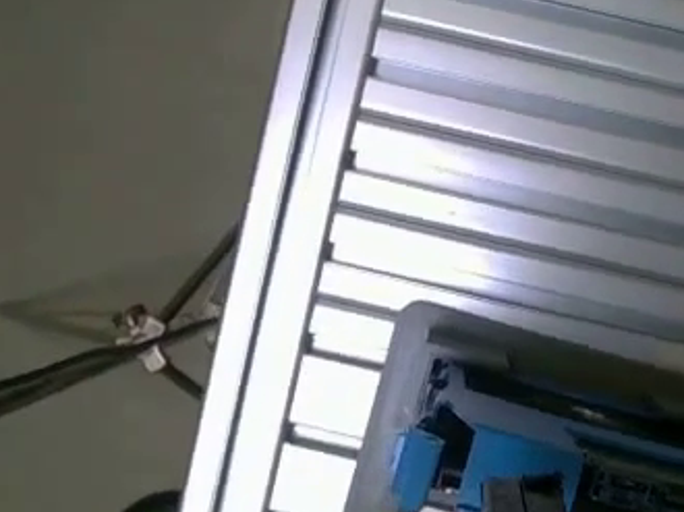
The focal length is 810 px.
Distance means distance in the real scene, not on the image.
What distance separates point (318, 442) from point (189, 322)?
0.732m

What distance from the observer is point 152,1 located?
1224 millimetres

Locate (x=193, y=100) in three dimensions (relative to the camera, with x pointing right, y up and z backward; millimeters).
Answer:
(-210, 225, -1216)

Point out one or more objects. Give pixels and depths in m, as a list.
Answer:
- disk (664, 471): 0.193 m

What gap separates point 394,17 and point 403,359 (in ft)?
0.475

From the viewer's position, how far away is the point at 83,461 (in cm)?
127.1

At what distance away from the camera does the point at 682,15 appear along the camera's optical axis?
0.324 m

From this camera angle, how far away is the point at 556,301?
1.104 ft

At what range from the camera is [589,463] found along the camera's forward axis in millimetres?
188

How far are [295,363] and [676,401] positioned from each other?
163 mm

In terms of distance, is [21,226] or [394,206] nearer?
[394,206]

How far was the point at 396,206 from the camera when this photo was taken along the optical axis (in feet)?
1.136

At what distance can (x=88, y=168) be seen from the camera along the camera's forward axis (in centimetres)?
124.3

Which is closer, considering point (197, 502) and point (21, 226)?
point (197, 502)

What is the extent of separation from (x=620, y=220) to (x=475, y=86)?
0.084m

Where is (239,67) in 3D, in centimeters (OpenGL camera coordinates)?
(-14.4, 27.2, -120.5)

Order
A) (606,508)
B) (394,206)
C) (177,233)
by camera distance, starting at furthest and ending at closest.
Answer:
(177,233)
(394,206)
(606,508)

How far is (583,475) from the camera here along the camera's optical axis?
18.5 centimetres
